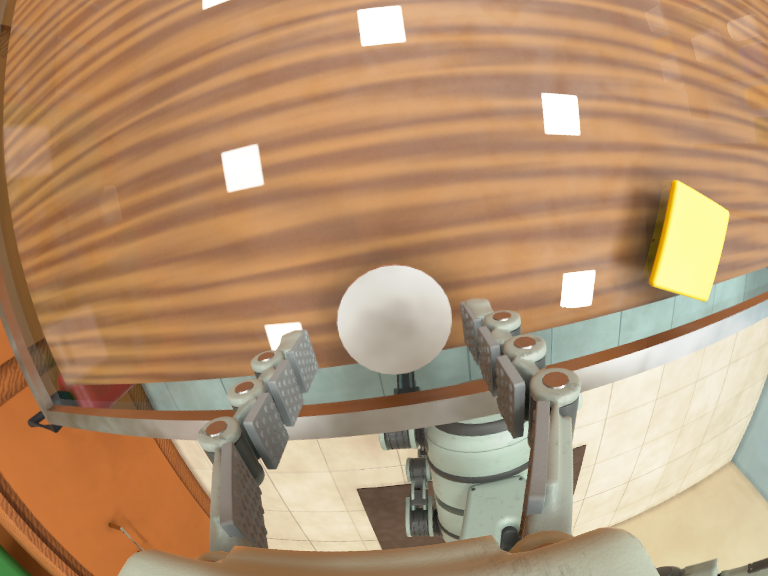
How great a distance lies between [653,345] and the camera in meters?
0.22

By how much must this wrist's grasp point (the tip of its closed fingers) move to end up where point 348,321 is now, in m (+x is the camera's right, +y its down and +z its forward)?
(-0.024, -0.006, 0.072)

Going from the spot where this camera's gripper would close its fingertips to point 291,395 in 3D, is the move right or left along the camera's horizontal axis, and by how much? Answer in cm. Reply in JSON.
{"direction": "left", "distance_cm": 3.8}

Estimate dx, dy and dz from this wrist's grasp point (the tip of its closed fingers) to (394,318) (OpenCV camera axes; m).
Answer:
(0.006, -0.008, 0.072)

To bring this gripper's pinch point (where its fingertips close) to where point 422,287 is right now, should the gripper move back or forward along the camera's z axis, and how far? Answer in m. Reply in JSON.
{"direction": "forward", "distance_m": 0.068}

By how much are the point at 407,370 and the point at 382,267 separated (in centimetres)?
7.4

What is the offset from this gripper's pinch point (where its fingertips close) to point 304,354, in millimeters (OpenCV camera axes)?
(-38, 3, 3)

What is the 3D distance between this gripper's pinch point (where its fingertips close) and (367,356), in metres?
0.08

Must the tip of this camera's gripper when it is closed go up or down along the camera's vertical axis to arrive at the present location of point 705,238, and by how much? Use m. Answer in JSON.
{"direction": "up", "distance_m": 0.071}

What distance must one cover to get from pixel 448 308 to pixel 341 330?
72 millimetres

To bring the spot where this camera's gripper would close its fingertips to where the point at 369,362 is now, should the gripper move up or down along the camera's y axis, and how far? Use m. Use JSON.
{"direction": "down", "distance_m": 0.023}

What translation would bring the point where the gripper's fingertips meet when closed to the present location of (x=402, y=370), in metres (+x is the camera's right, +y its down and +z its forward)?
(0.012, 0.029, 0.081)

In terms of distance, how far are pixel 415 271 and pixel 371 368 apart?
7.3 centimetres

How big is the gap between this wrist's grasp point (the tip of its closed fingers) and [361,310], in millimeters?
74

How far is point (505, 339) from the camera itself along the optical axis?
0.11 m

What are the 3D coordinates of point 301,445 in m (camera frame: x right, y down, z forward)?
(-0.349, 0.667, 1.291)

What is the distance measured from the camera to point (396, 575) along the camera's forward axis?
3.3 cm

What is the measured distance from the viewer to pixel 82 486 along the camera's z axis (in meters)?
0.72

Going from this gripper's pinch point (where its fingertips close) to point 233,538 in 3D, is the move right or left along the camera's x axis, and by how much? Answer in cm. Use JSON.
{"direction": "left", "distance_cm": 3.5}

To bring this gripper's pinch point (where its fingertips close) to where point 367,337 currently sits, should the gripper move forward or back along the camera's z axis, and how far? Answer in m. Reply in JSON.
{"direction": "forward", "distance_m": 0.075}
